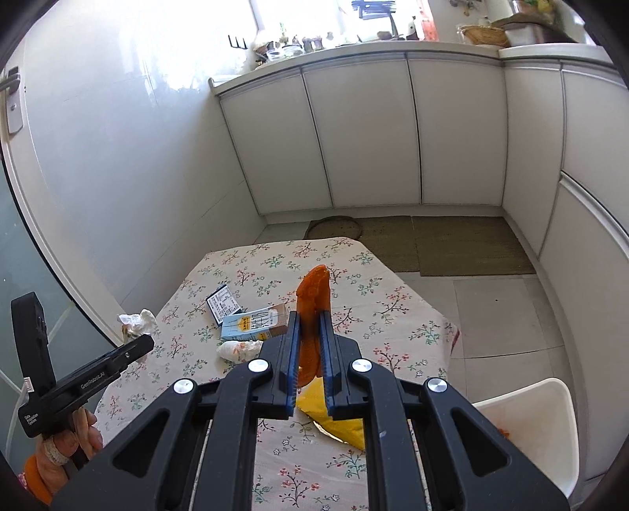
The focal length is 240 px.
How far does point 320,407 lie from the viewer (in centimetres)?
26.4

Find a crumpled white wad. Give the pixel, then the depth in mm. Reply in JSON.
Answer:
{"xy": [238, 349], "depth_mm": 355}

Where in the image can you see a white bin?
(527, 425)

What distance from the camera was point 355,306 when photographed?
1.346ft

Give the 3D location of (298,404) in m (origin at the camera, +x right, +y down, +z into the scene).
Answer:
(-0.015, 0.193, 0.281)

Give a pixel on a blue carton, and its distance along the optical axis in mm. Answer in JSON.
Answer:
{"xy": [252, 324], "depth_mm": 389}

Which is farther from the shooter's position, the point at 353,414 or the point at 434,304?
the point at 434,304

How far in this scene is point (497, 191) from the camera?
789 mm

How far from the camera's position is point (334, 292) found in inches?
17.45

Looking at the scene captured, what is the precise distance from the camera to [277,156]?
3.255ft

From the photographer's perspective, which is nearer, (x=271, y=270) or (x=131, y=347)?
(x=131, y=347)

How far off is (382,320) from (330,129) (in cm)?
78.4

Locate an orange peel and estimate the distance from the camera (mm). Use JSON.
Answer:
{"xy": [313, 303], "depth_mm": 111}

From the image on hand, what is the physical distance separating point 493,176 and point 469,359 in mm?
756

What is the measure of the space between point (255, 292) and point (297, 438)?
0.981ft

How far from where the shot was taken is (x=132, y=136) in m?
0.519

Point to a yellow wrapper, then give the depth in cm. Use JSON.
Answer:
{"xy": [348, 430], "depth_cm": 23.5}

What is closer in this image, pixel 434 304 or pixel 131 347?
pixel 131 347

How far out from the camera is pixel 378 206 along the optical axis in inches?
41.30

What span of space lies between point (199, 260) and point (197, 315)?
41.9 cm

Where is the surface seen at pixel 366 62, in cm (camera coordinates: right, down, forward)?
(20.7, -71.2, 64.2)

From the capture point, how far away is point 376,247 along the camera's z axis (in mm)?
940

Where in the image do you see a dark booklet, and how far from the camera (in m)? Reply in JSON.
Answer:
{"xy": [222, 305], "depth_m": 0.455}
